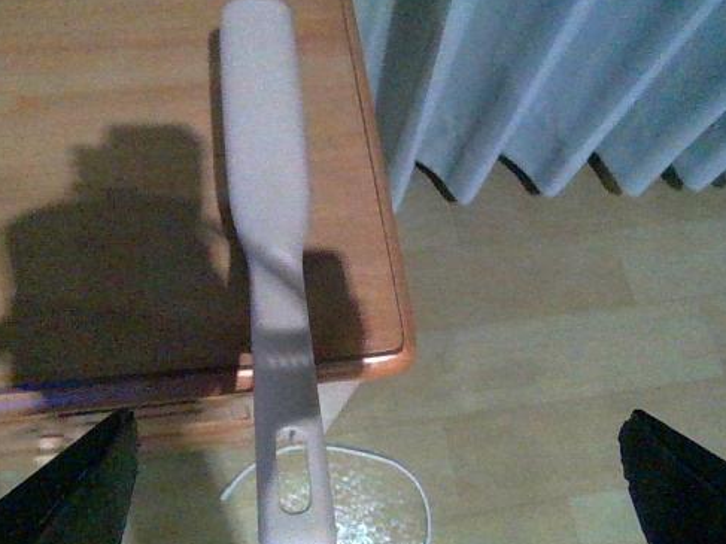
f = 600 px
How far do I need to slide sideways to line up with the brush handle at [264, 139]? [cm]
Left 3.9 cm
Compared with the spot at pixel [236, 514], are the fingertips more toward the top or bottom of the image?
Top
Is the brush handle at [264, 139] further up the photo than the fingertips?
Yes
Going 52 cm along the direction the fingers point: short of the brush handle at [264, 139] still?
No
